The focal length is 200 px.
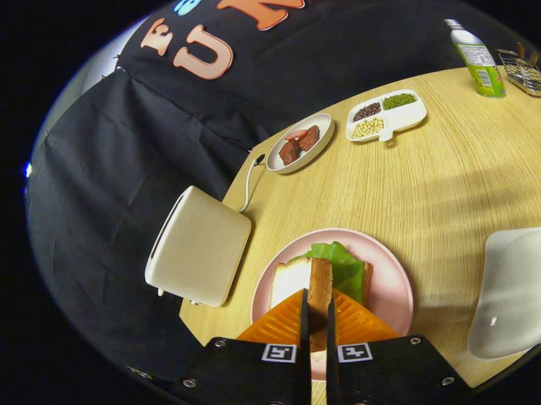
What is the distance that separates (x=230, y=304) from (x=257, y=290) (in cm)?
14.3

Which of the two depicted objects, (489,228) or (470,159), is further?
(470,159)

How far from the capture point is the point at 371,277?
16.5 centimetres

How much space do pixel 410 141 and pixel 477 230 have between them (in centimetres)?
18.1

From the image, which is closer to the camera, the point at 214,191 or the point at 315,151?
the point at 315,151

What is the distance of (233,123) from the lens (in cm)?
99.1

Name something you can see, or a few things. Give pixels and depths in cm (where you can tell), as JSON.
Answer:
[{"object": "pink plate", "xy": [393, 281], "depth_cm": 14.5}, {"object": "wire rack", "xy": [525, 73]}, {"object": "white tray", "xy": [534, 288]}, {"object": "green bottle", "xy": [480, 61]}, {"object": "wooden table", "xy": [460, 183], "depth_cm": 14.6}, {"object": "leafy greens", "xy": [343, 266], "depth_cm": 17.9}]

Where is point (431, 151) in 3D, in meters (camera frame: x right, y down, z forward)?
(0.205, -0.083, 0.195)

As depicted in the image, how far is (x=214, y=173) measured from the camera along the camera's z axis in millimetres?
1072

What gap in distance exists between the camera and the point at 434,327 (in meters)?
0.098

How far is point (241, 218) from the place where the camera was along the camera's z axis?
401 millimetres

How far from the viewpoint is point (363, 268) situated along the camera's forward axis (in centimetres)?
16.5

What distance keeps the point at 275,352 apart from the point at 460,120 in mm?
357

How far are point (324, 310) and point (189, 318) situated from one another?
20.53 inches

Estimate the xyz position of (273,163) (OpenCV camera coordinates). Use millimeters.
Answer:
(6, -116, 517)

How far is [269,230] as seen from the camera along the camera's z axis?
377 mm

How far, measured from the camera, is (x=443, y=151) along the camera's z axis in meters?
0.179

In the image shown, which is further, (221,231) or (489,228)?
(221,231)
